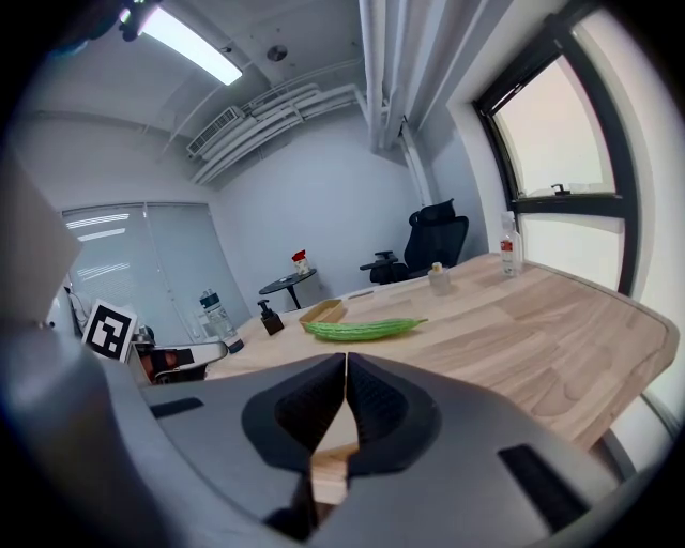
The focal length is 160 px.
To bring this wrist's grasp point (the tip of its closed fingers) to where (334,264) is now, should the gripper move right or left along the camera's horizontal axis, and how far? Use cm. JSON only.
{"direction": "left", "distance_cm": 13.1}

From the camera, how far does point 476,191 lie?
90.6 centimetres

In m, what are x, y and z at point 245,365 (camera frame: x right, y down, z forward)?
(-0.313, 0.291, 0.427)

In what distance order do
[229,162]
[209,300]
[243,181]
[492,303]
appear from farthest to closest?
[243,181] → [229,162] → [209,300] → [492,303]

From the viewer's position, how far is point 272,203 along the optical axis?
7.163ft

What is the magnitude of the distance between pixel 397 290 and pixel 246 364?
59.7cm

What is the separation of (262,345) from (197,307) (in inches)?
79.61

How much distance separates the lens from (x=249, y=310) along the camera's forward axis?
2615 millimetres

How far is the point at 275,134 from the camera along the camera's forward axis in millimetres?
1703

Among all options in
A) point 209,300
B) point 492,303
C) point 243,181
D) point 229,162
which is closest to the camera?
point 492,303

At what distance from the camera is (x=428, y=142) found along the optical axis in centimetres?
130.1

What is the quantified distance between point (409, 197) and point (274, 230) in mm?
1949

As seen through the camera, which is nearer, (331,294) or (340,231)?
(340,231)

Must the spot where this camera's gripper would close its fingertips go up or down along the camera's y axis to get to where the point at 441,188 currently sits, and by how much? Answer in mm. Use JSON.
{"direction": "up", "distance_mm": 956}

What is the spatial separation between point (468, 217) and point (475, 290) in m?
1.128

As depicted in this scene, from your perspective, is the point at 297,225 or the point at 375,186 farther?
the point at 297,225

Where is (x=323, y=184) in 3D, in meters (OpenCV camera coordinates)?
(-0.279, -1.219, 2.028)

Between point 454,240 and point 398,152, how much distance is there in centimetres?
161.3

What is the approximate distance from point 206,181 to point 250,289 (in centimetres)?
199.2

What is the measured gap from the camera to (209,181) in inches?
78.56

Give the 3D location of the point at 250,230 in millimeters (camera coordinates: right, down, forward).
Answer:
(-1480, -691, 2315)

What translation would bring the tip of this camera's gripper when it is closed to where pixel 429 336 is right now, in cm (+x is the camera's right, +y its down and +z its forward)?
(19.5, 8.5, 21.3)

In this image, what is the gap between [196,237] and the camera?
73.44 inches

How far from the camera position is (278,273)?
2418 millimetres

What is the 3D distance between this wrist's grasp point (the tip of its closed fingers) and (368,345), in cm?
29.4

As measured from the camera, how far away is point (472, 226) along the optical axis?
3.657 feet
